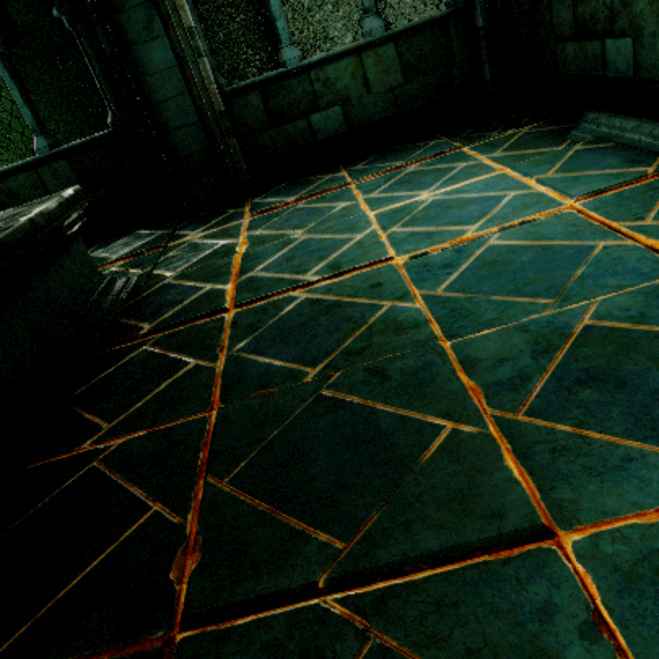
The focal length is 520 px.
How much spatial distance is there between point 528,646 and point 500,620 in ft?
0.27

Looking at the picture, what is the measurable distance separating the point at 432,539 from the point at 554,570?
32 cm

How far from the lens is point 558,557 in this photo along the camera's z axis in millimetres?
1455

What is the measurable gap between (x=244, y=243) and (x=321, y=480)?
316 cm

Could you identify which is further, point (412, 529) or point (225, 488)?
point (225, 488)

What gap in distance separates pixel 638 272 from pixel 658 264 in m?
0.11

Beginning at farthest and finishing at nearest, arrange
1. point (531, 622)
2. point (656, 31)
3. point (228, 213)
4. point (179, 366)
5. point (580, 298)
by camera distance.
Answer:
1. point (228, 213)
2. point (656, 31)
3. point (179, 366)
4. point (580, 298)
5. point (531, 622)

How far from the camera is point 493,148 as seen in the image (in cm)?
487

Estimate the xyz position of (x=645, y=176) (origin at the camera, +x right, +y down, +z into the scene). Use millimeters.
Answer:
(1956, -958, 3307)

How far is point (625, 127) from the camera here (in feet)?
12.9

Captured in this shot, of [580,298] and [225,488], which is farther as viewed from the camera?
[580,298]

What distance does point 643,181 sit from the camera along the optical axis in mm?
3302

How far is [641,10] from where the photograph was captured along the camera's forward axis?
3788 mm

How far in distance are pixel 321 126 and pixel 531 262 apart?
3.82 metres

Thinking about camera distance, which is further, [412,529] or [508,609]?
[412,529]

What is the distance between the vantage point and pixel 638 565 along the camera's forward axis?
138 cm

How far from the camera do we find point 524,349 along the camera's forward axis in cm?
224

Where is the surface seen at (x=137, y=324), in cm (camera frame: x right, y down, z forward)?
(-138, -4, 365)

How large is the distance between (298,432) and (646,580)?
122 cm

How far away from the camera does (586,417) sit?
6.03 feet

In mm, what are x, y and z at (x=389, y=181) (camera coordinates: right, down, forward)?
(566, -1426, 4969)

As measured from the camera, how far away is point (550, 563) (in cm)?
145

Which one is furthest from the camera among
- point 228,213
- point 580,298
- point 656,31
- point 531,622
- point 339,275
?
point 228,213
